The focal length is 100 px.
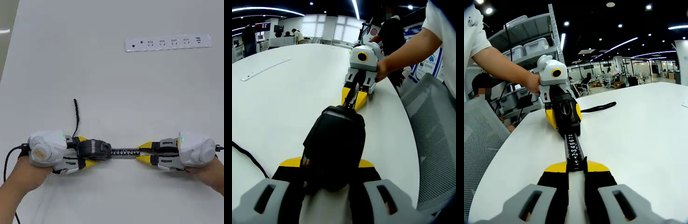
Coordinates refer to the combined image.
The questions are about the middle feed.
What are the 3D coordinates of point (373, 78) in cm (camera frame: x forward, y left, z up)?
(24.6, -8.2, 9.0)

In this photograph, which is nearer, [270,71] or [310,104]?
[310,104]

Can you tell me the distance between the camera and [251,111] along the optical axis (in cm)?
13.6

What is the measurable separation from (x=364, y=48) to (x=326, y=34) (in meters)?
5.895

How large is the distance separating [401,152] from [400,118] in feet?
0.406

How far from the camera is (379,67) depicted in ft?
0.919

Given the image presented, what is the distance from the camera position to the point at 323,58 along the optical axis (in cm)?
55.1

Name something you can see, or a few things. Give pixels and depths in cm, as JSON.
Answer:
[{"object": "tape measure", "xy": [334, 144], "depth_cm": 6.5}]

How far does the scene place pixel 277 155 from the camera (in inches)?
4.14

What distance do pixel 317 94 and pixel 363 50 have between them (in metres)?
0.162

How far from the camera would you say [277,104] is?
17.4 cm

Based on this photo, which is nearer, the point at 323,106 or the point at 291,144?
the point at 291,144

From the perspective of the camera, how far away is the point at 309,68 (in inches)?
14.18

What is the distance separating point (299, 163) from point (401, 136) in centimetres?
22.5

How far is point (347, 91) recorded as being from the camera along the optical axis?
22.7 centimetres

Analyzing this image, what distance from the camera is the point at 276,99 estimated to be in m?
0.182

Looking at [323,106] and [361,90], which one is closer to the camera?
[323,106]

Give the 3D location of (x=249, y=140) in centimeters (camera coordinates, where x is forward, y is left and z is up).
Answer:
(9.9, 14.9, -4.6)
